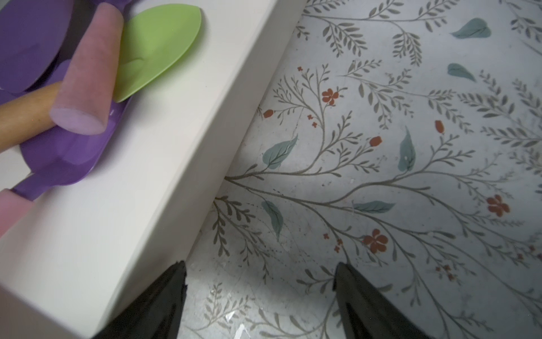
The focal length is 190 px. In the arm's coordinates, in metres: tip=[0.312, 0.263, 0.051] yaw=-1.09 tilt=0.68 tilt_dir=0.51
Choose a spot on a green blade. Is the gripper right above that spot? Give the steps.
Green blade: at (158, 44)
Spot straight below the gripper: (265, 256)
Offset right in the picture ≈ -0.073 m
Offset up in the picture ≈ 0.132 m
Picture right, in the arm's axes = (cos(yaw), sin(yaw)) = (cos(-1.09), sin(-1.09)) = (0.462, -0.887)
Picture up, in the arm's axes = (-sin(yaw), cos(yaw)) = (0.887, 0.462)
Move = offset right * picture right + offset up * picture up = -0.073 * (0.462, -0.887) + 0.132 * (0.887, 0.462) = (0.083, 0.126) m
Target = tip + move = (0.312, 0.263) + (0.083, 0.126) = (0.395, 0.389) m
Distance to move = sqrt(0.083^2 + 0.126^2) = 0.151 m
Lined up (within 0.02 m)? 0.151 >= 0.02, so no
